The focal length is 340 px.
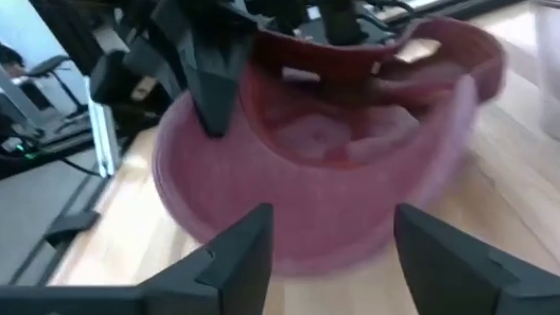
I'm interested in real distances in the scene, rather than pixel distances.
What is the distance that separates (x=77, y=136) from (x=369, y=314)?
1.892ft

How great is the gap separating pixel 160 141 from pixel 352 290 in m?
0.147

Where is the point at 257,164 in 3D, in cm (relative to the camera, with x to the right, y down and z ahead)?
(-1.3, 0.4, 19.8)

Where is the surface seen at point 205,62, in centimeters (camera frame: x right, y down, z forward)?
(-4.3, -5.5, 19.9)

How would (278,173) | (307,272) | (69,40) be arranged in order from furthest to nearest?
(69,40)
(278,173)
(307,272)

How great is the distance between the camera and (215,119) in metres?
0.195

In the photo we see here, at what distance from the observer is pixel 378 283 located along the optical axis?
8.44 inches

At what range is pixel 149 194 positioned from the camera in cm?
40.2

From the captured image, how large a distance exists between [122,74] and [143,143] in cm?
30.3

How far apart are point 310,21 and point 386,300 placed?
1.373 feet

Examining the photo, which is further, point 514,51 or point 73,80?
point 73,80

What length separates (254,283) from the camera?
0.263ft

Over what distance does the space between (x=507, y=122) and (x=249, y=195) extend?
0.244 metres

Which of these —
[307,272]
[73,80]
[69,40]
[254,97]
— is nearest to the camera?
[307,272]

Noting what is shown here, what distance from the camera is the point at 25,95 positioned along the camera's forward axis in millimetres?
3540

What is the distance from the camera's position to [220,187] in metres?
0.184

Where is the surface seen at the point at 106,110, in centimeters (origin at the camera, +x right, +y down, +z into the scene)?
(-25.1, -6.8, 51.3)

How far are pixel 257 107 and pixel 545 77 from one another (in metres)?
0.216

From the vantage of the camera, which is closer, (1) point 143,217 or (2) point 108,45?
(1) point 143,217

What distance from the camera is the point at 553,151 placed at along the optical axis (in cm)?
24.5

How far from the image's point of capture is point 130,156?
0.508 meters

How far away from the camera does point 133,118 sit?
556mm

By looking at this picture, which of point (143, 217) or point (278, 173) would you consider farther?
point (143, 217)
